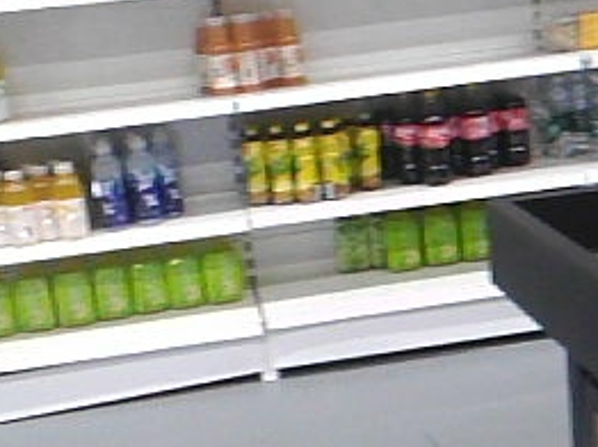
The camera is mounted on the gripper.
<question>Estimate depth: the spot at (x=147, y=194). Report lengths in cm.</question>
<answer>284.0 cm</answer>
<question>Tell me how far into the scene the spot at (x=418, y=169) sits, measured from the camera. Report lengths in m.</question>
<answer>2.927 m</answer>
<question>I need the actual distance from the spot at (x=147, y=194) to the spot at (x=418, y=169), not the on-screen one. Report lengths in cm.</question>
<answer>69.9 cm</answer>
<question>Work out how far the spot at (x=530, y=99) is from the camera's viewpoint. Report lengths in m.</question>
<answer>3.132 m</answer>
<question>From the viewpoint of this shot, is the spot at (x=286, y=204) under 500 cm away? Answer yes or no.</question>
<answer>yes</answer>
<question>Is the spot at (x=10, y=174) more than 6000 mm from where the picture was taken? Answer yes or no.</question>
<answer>no</answer>
